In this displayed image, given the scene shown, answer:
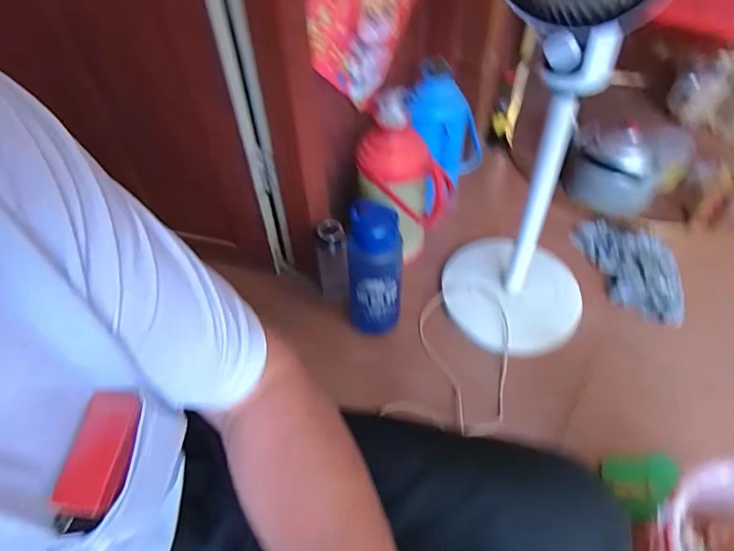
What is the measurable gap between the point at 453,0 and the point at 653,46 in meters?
0.411

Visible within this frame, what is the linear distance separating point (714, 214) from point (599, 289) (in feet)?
1.151

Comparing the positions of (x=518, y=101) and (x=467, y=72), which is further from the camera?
(x=518, y=101)

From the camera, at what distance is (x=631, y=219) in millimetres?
1185

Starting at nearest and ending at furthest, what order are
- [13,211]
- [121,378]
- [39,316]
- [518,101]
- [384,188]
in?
[13,211] → [39,316] → [121,378] → [384,188] → [518,101]

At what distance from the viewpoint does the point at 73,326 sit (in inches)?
8.77

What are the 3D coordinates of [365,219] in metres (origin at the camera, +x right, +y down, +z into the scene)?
(-0.003, -0.097, 0.826)

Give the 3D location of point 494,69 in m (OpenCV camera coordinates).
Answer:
(0.315, -0.507, 1.163)

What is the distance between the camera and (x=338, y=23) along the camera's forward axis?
2.801 ft

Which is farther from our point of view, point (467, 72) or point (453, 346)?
point (467, 72)

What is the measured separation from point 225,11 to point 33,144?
2.152 feet

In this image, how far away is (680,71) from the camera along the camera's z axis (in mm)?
1409

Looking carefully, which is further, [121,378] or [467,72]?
[467,72]

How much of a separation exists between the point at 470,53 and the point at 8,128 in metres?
1.117

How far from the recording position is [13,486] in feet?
0.711

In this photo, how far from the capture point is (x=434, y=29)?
107.6 centimetres

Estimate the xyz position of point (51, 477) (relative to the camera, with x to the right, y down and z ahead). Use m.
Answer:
(-0.151, 0.096, 0.232)

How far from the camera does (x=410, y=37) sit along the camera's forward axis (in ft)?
3.584

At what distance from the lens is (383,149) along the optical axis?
0.906 meters

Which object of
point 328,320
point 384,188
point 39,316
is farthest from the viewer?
point 328,320

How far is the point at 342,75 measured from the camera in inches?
36.61

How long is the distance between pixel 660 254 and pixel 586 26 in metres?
0.729

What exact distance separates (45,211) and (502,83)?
119.2 cm
